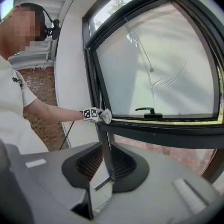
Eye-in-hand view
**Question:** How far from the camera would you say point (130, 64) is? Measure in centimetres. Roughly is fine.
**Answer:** roughly 37 centimetres

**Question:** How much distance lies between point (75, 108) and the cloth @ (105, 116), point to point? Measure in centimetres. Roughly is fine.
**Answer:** roughly 25 centimetres

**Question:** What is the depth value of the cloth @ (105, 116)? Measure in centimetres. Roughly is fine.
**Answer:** roughly 46 centimetres

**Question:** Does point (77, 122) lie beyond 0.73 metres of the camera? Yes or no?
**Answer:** no

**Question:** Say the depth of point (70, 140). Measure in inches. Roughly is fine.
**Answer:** roughly 17 inches

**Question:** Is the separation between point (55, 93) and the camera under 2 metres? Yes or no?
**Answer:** yes

